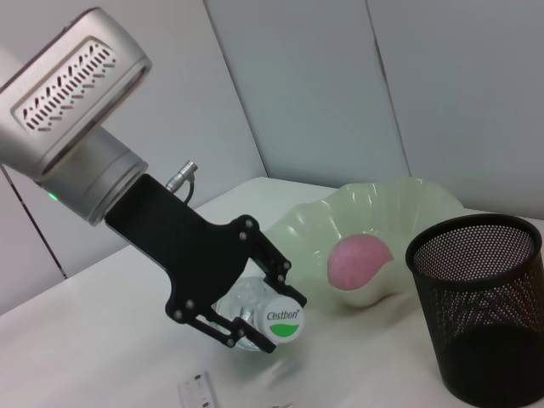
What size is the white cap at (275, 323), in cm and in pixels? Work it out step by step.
True size ~ 3.4 cm
Endpoints: (265, 336), (295, 301)
Apparent size = sqrt((295 - 265)**2 + (336 - 301)**2) = 46 px
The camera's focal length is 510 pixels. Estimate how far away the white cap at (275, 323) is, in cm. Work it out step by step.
Distance from the camera = focal length * true size / apparent size = 510 * 3.4 / 46 = 37.7 cm
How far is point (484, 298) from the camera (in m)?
0.306
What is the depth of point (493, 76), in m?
0.500
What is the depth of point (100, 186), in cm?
32.6
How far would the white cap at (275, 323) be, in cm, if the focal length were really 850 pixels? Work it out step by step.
Distance from the camera = focal length * true size / apparent size = 850 * 3.4 / 46 = 62.8 cm
